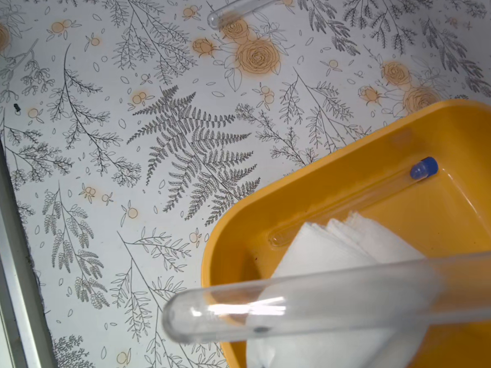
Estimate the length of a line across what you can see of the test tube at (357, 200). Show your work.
Physical size ≈ 16.1 cm
Opposite edges: (269, 242), (437, 163)
Apparent size = sqrt((437 - 269)^2 + (242 - 163)^2) = 186 px
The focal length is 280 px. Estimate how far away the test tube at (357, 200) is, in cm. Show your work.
Depth = focal length * physical size / apparent size = 280 * 16.1 / 186 = 24.2 cm
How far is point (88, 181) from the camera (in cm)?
24.4
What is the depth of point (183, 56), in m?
0.280
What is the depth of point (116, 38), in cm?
28.2
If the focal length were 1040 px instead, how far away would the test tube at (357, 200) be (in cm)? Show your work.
Depth = focal length * physical size / apparent size = 1040 * 16.1 / 186 = 90.0 cm
